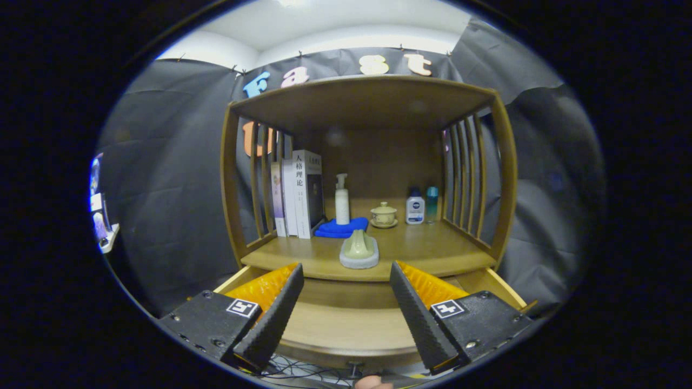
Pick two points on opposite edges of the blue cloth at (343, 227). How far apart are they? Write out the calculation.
Physical size ≈ 14.5 cm
Edges: (316, 230), (366, 226)
Size in the image = √((366 - 316)² + (230 - 226)²) = 50 px
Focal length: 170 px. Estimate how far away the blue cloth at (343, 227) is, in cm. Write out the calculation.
Distance = focal length × physical size / size in the image = 170 × 14.5 / 50 = 49.3 cm
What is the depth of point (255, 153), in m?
0.38
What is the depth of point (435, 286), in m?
0.09
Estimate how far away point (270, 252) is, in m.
0.36
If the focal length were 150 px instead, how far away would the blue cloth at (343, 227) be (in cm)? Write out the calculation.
Distance = focal length × physical size / size in the image = 150 × 14.5 / 50 = 43.5 cm
